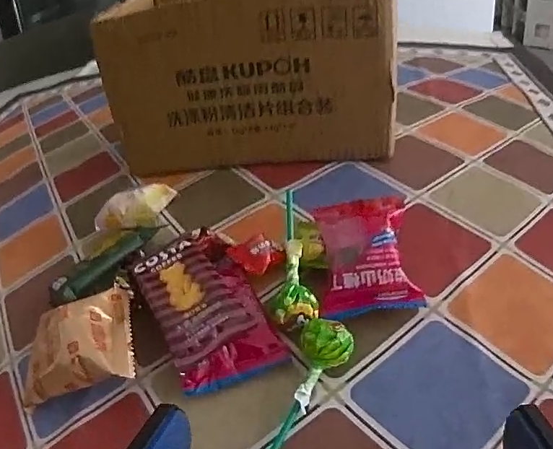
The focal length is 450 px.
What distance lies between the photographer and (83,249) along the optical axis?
1.066 ft

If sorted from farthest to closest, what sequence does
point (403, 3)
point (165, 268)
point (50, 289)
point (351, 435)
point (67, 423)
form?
point (403, 3)
point (50, 289)
point (165, 268)
point (67, 423)
point (351, 435)

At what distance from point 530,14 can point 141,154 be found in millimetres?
3621

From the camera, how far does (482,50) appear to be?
0.604 metres

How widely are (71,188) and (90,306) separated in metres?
0.226

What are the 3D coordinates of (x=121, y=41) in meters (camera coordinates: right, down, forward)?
(-0.122, -0.141, 0.308)

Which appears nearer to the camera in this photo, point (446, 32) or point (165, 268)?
point (165, 268)

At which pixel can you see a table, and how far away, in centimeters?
(486, 363), 19.6 centimeters

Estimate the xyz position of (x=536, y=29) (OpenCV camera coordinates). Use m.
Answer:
(1.994, -1.663, 2.901)

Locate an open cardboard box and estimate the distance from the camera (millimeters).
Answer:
(245, 74), 319 millimeters

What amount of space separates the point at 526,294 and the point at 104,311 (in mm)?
239

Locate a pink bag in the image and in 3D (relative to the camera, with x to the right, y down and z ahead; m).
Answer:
(367, 255), at (0.049, 0.016, 0.237)

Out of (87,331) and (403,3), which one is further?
(403,3)

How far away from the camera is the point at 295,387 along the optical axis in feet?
0.678

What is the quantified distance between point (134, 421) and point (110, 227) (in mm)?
150

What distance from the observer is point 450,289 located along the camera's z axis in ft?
0.783

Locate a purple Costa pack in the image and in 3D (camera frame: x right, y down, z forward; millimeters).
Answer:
(208,312), at (-35, 44, 219)

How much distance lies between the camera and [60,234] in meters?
0.349

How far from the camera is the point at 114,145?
46.6cm

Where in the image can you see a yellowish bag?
[136, 208]

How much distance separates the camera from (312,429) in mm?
187

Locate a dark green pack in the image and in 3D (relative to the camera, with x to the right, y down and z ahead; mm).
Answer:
(99, 273), at (-111, 27, 263)

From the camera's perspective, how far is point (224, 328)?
214 mm
